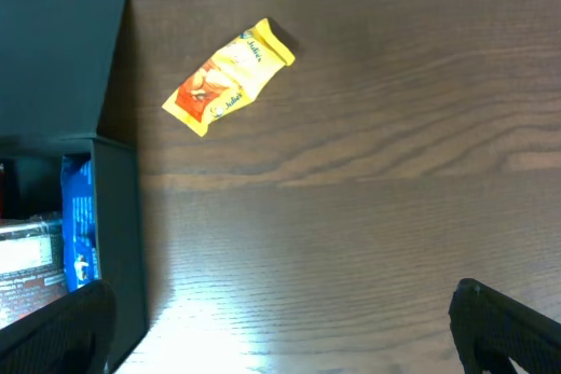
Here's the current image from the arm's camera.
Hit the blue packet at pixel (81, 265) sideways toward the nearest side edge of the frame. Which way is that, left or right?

left

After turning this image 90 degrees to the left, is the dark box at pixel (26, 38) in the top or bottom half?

bottom

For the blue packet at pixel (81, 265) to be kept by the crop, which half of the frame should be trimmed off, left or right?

right

